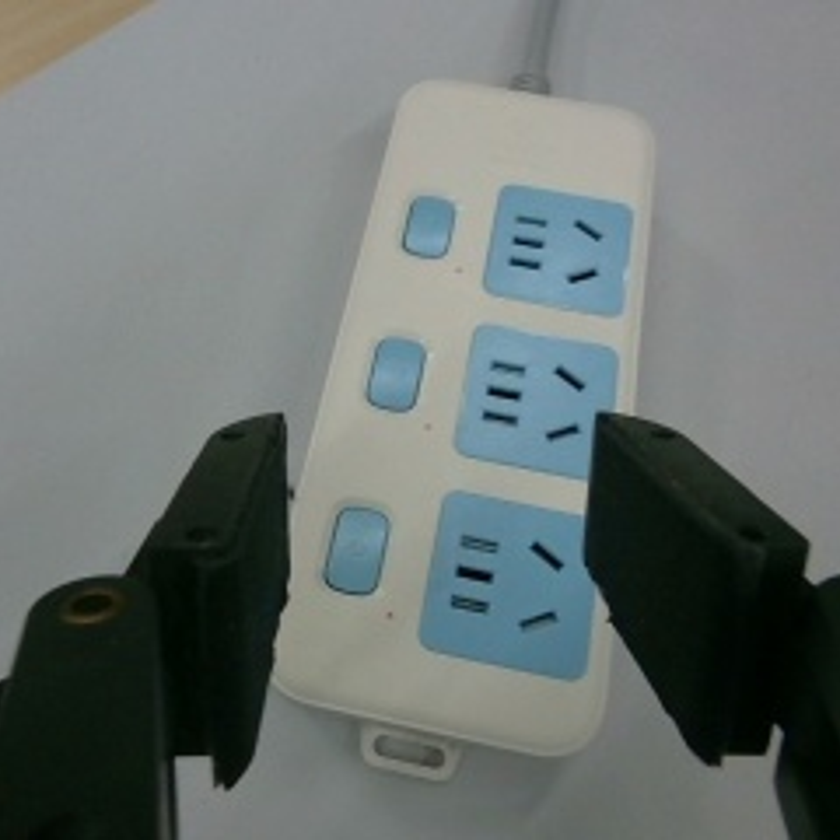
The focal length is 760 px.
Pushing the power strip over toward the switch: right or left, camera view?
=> left
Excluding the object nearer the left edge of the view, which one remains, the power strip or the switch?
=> the power strip
